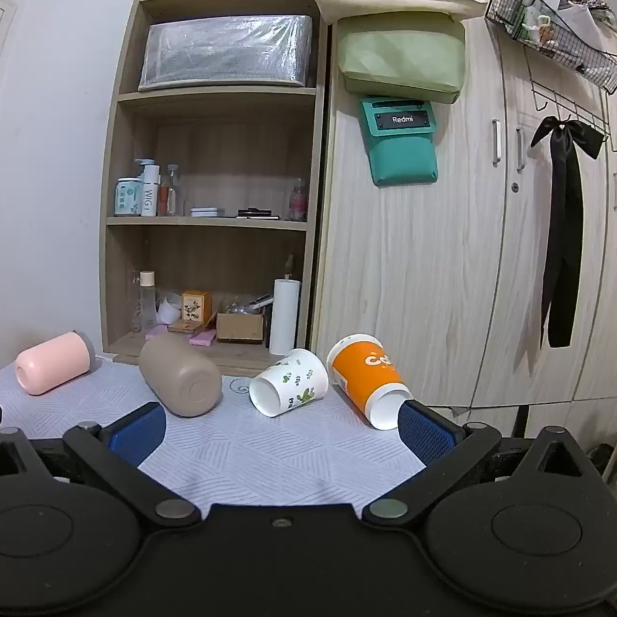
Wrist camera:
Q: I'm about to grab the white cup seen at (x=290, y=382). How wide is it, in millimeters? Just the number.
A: 58
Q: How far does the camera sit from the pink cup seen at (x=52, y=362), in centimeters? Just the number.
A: 39
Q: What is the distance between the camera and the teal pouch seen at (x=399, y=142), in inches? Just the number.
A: 22
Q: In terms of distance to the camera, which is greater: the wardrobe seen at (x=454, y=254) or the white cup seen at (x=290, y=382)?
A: wardrobe
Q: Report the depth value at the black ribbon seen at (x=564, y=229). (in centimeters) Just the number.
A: 52
